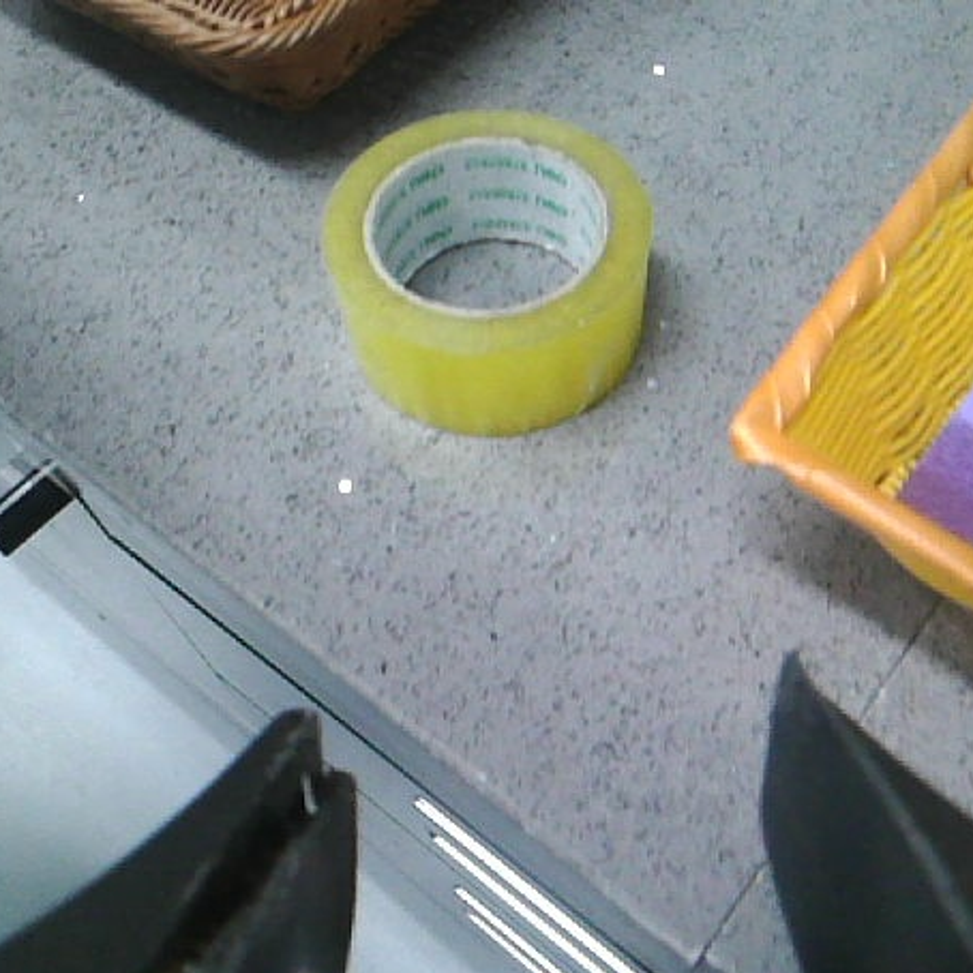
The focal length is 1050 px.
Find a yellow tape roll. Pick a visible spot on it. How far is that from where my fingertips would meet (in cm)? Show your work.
Where the fingertips would meet: at (558, 779), depth ≈ 11.7 cm
Yellow tape roll: at (468, 176), depth ≈ 38.6 cm
Forward = object depth - fingertip depth = 38.6 - 11.7 = 26.9 cm
Right of the fingertips ≈ -2.6 cm
Down from the fingertips ≈ -14.6 cm
Total distance = √(forward² + right² + down²) = √(26.9² + (-2.6)² + (-14.6)²) = 30.7 cm
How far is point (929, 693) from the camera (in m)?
0.32
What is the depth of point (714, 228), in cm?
41.6
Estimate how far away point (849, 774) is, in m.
0.09
